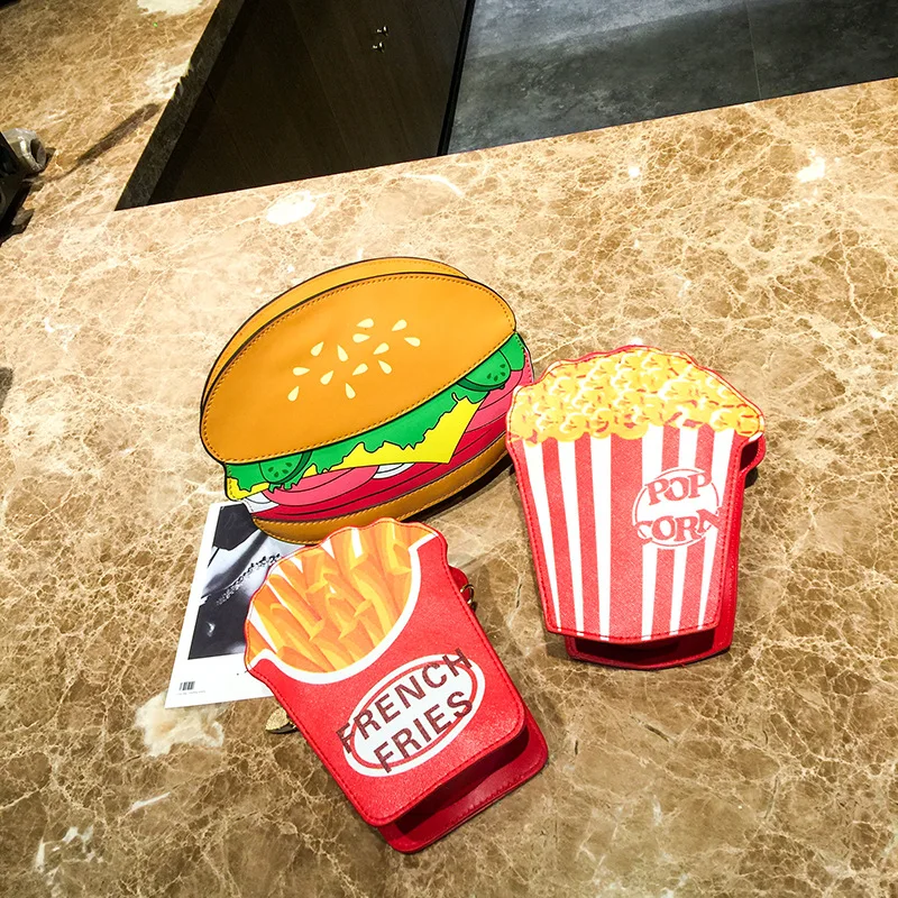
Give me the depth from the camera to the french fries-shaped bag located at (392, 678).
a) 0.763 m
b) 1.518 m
a) 0.763 m
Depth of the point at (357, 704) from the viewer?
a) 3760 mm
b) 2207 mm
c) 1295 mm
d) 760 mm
d) 760 mm
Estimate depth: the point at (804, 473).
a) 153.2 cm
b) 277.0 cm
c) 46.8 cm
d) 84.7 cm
d) 84.7 cm
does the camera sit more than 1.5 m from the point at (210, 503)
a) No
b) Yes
a) No
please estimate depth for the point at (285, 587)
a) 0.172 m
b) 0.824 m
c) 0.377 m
b) 0.824 m
